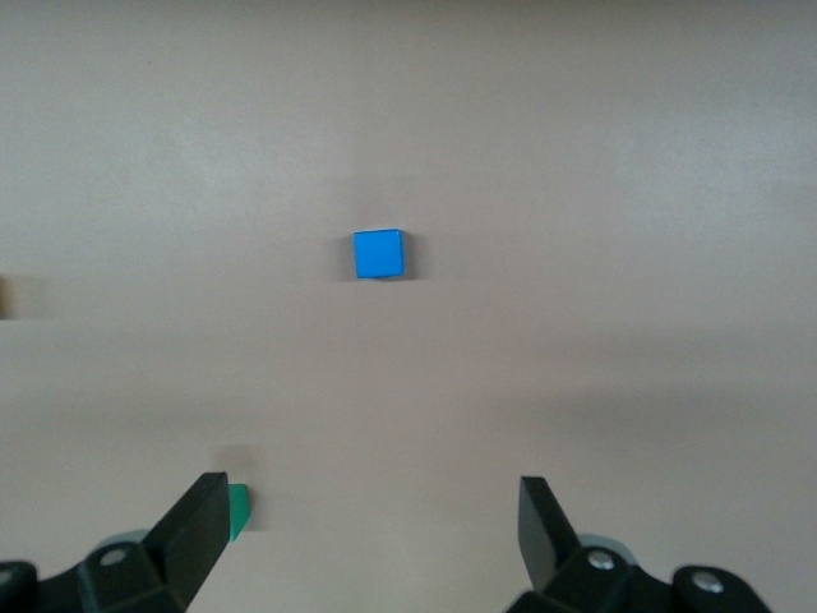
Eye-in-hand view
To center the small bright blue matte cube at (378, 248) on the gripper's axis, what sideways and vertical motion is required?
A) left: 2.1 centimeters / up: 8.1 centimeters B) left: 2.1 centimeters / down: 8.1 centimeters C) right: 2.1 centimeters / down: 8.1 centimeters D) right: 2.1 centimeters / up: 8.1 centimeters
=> A
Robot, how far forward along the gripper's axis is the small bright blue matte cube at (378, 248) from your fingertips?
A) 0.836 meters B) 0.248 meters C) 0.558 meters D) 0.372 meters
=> D
